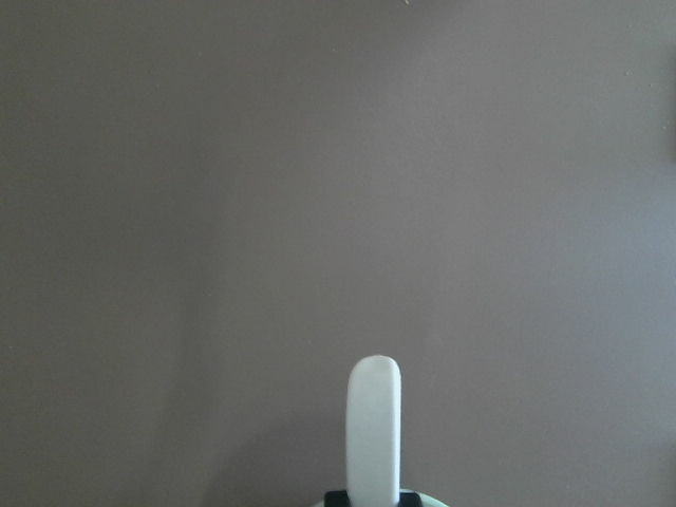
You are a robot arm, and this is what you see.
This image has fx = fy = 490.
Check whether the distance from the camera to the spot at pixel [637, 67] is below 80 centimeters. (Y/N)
Y

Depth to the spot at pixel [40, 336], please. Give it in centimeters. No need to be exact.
27

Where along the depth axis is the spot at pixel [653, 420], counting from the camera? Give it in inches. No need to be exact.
15

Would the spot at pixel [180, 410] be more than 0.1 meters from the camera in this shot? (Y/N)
Y

